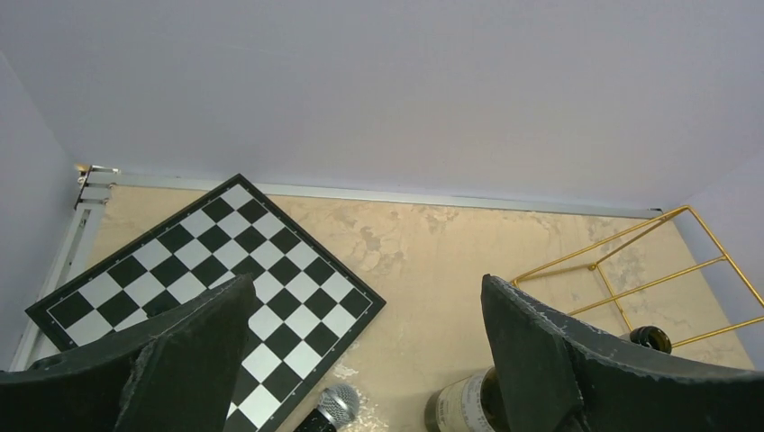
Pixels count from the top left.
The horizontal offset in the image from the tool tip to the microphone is 5 centimeters to the left.
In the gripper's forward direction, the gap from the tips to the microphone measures 5 centimeters.
